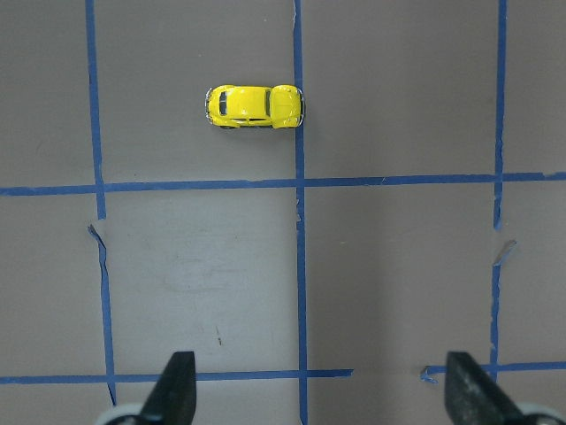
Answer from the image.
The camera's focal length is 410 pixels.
3D dist the spot at pixel [412, 295] to the car near [255, 106] - 29.8 cm.
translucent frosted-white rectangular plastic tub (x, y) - Translucent frosted-white rectangular plastic tub not found.
the spot at pixel [204, 289] distance from lens - 50.6 cm.
the spot at pixel [134, 351] distance to camera - 51.2 cm.
